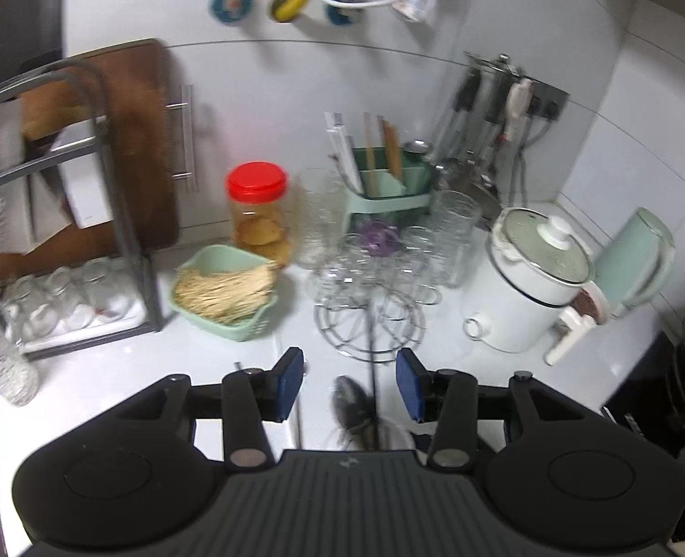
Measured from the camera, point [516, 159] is 75.6 cm away.
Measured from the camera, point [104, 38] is 27.7 cm away.
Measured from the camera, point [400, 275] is 51.2 cm away.
